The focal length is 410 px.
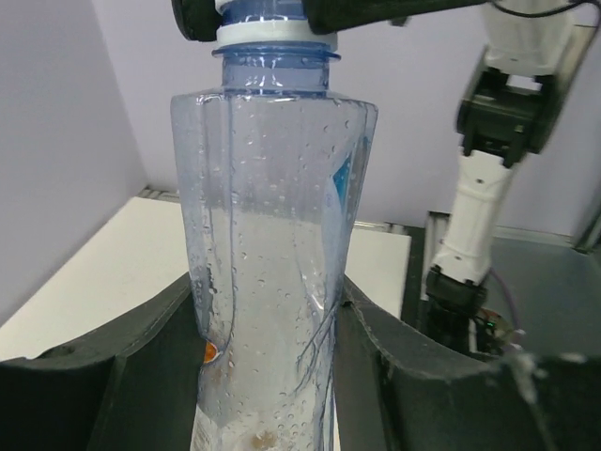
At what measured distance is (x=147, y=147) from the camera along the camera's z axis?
40.90 inches

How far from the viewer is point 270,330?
104 mm

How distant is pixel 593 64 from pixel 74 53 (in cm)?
94.5

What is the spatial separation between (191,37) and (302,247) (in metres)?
0.058

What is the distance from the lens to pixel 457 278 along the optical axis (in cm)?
57.4

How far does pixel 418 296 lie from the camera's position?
0.751 m

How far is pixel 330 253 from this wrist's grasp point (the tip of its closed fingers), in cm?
5.1

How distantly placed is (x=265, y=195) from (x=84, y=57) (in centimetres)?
93.5

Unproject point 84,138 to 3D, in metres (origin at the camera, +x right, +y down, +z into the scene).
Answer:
(-0.474, -0.190, 0.867)

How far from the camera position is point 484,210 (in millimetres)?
506

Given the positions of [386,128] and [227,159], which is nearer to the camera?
[227,159]

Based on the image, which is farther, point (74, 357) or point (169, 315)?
point (169, 315)

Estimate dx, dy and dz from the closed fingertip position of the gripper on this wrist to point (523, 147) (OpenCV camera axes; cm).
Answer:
(25.1, -10.2, 29.6)

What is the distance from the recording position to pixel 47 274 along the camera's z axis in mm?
823

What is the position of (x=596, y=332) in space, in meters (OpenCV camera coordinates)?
(0.481, 0.173, 0.674)

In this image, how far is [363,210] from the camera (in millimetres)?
963

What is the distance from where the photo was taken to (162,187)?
43.66 inches

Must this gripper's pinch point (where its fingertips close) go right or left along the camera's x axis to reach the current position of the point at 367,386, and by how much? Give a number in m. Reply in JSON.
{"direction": "right", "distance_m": 0.024}

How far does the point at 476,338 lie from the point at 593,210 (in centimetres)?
35.1

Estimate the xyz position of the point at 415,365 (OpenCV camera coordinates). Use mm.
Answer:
(18, 22, 65)

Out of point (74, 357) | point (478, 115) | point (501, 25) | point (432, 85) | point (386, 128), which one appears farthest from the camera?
point (386, 128)

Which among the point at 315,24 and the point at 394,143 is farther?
the point at 394,143

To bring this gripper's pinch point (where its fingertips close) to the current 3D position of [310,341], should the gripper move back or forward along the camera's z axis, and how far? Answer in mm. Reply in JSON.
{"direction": "back", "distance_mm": 40}

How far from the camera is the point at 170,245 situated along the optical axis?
0.887 m

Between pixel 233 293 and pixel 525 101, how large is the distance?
444mm

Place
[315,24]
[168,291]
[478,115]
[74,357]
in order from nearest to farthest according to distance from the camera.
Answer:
[74,357]
[315,24]
[168,291]
[478,115]

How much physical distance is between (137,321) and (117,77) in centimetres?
100.2
